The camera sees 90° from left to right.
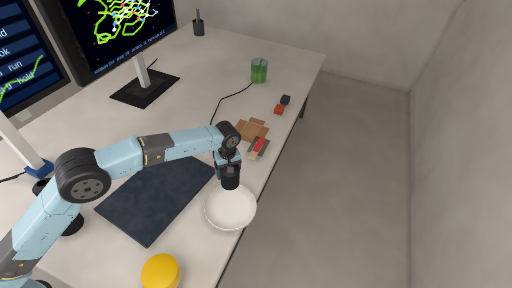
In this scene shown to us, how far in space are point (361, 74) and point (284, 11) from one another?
52.64 inches

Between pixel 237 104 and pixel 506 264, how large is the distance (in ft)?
5.37

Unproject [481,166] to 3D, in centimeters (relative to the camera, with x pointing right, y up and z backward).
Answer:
(128.3, -12.8, -146.8)

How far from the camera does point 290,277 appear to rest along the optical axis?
177.8 cm

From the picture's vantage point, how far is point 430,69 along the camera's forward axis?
2926 millimetres

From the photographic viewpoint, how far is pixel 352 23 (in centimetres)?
316.4

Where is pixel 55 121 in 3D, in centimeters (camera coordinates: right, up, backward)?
(-128.5, 14.4, -165.4)

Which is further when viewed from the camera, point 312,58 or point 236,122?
point 312,58

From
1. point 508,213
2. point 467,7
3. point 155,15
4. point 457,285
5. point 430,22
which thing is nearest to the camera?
point 508,213

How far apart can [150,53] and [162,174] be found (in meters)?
1.41

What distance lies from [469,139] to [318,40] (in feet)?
7.56

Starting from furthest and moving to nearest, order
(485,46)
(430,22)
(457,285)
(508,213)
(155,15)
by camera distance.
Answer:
(430,22) → (485,46) → (155,15) → (457,285) → (508,213)

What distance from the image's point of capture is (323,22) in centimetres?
328.6

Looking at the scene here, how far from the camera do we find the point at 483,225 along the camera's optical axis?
4.259 feet

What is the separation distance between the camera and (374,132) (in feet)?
9.38

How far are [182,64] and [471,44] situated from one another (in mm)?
2404

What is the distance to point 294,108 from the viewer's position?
1.88 metres

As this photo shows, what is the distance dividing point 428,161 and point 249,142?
1603 millimetres

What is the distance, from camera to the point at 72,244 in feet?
3.71

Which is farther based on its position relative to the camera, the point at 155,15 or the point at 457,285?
the point at 155,15

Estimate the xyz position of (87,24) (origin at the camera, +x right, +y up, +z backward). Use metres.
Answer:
(-0.864, 0.613, -1.323)

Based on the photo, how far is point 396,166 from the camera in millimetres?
2531

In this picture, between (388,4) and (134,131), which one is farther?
(388,4)
